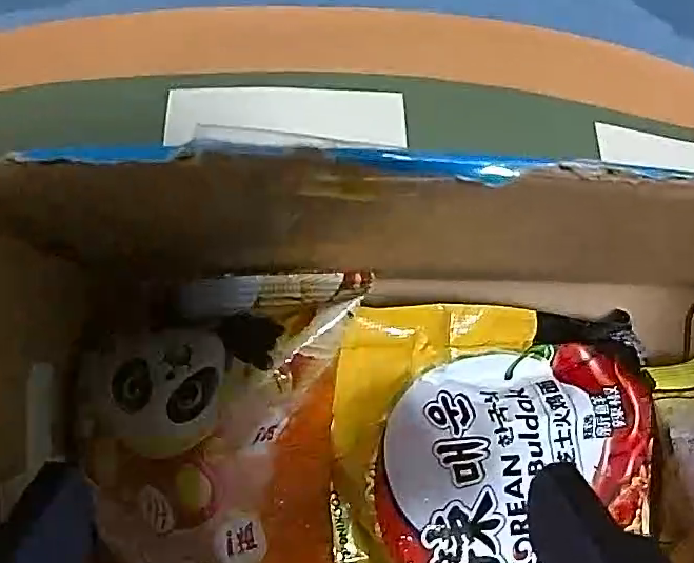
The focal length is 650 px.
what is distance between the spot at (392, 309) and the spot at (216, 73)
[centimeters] 10.0
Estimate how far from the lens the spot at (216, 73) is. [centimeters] 20.2
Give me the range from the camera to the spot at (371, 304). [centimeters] 16.7
